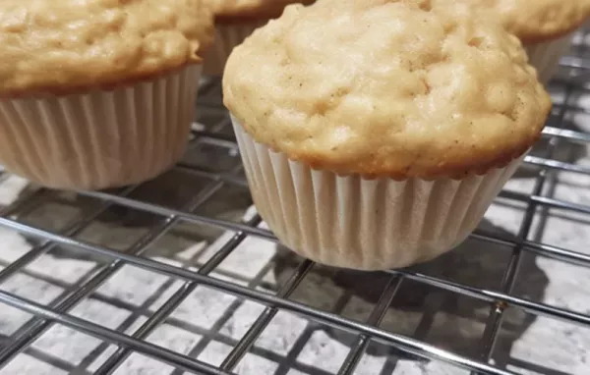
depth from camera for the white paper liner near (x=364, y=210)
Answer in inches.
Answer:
Close to 9.2 inches.
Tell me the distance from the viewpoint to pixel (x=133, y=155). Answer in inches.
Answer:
Its depth is about 11.3 inches.
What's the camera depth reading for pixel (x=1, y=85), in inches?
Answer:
10.1 inches, roughly.
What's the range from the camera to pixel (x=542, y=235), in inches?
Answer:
Approximately 11.1 inches.
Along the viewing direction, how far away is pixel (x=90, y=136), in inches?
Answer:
I'd estimate 10.9 inches.
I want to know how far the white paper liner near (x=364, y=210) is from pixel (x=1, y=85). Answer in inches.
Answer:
Best guess: 4.0 inches.
